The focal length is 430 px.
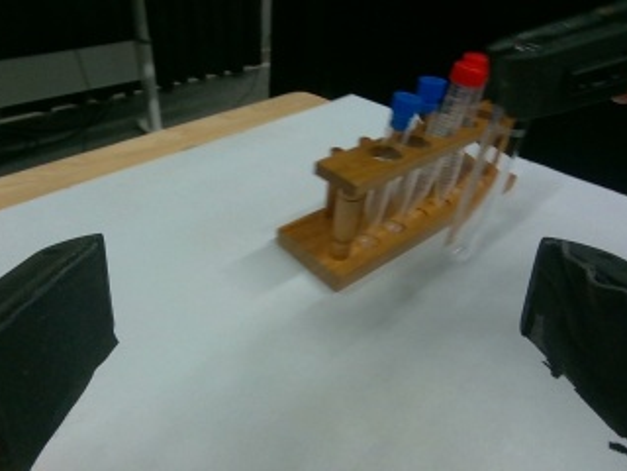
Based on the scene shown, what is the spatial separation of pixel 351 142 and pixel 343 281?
24.1cm

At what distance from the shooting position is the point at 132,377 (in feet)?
0.739

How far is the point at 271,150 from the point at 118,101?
195.1 cm

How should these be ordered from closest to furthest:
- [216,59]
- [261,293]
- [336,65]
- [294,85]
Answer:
[261,293] < [336,65] < [294,85] < [216,59]

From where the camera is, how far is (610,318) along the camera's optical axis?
0.230 ft

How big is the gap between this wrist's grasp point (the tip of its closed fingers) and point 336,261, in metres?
0.185

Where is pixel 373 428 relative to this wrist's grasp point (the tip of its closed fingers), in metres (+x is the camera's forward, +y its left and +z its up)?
(0.107, -0.030, -0.092)

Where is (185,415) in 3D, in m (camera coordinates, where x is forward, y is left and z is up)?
(0.213, 0.066, -0.092)

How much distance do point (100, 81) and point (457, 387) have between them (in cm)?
175.4

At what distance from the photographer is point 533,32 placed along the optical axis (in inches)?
6.69

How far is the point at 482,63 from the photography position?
0.963 feet

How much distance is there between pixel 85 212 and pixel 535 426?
1.135 ft

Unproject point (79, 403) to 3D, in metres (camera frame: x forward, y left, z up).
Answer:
(0.210, 0.122, -0.088)

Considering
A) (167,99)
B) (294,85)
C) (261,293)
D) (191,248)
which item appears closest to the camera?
(261,293)

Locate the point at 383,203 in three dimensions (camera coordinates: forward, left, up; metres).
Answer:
(0.294, -0.046, 0.022)

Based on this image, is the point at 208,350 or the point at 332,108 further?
the point at 332,108

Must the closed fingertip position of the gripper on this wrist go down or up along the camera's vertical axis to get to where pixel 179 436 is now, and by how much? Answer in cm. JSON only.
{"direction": "down", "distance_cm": 9.3}

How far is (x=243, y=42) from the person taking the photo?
2.441 m

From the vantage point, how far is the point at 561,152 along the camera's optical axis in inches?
33.16

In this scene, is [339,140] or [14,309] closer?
[14,309]

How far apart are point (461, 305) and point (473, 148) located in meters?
0.241

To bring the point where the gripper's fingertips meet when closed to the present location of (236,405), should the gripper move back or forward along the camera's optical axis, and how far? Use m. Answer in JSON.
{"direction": "forward", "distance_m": 0.108}

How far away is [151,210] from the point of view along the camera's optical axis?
0.349m

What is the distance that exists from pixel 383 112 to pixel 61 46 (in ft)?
5.543

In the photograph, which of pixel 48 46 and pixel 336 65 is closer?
pixel 336 65

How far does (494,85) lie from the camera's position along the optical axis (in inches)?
6.76

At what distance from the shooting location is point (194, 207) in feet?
1.176
